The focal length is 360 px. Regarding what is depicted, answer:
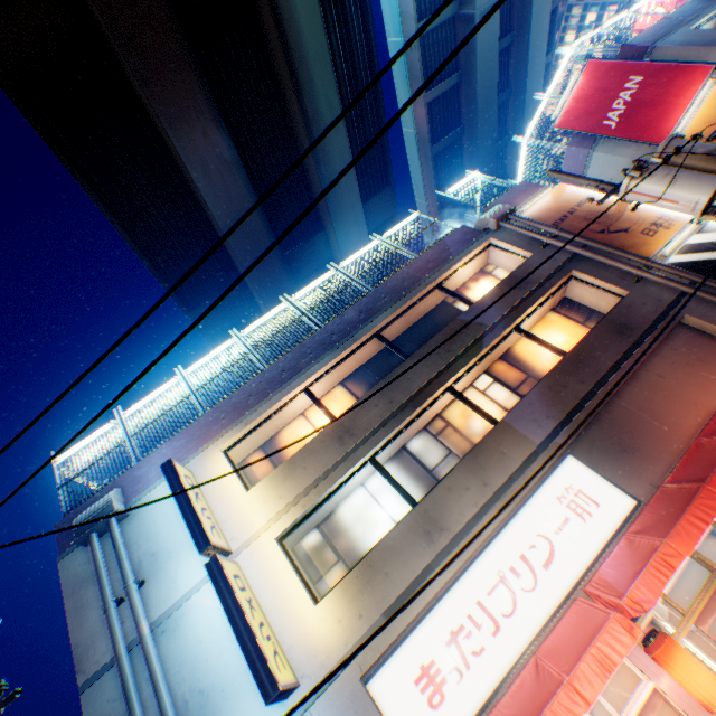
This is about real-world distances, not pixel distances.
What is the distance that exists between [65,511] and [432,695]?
9.94 meters

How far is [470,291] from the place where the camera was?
1279 cm

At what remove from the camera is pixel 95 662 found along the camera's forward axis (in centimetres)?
717

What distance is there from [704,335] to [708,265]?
2.23m

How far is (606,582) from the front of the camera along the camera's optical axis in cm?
602

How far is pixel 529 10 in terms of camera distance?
2350 cm

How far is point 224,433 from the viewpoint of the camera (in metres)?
9.95

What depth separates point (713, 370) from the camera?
8.52 metres

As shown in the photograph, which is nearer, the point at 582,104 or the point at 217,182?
the point at 582,104

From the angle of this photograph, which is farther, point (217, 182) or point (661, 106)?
point (217, 182)

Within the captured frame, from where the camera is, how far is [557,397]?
8602mm

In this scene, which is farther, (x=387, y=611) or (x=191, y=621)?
(x=191, y=621)

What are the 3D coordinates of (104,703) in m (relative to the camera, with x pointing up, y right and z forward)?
(-6.50, -4.77, 6.74)

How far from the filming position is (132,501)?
363 inches

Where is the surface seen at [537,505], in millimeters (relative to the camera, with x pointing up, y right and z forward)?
(-3079, 3758, 7492)

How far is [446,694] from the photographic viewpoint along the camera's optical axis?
238 inches

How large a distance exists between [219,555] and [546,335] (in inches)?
412

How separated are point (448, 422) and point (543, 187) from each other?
34.5 feet

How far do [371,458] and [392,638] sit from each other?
351 cm

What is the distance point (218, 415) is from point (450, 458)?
6.60 metres

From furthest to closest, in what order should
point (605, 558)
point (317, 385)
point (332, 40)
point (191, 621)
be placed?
point (332, 40) → point (317, 385) → point (191, 621) → point (605, 558)

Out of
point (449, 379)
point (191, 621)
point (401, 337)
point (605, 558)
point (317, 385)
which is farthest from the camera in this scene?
point (401, 337)

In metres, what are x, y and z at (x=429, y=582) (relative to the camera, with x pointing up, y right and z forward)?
(-2.18, 0.69, 3.47)
